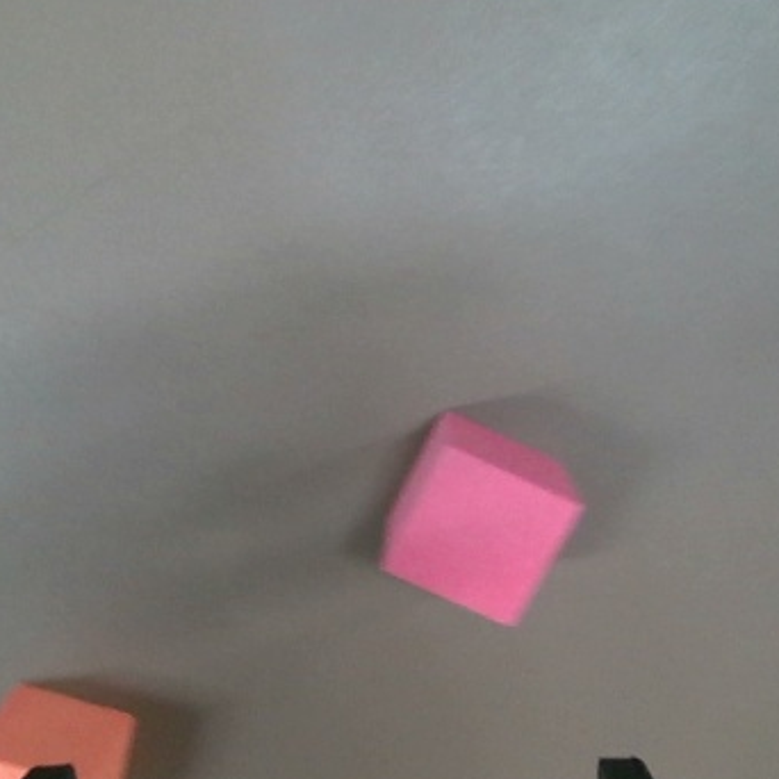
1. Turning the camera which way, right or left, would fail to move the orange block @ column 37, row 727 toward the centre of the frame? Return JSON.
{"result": "right"}
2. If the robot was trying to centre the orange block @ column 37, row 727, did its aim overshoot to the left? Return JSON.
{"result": "no"}
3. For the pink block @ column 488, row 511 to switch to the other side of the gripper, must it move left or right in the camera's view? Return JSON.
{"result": "left"}
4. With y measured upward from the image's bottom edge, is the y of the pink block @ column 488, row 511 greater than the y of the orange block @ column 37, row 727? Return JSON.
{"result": "yes"}
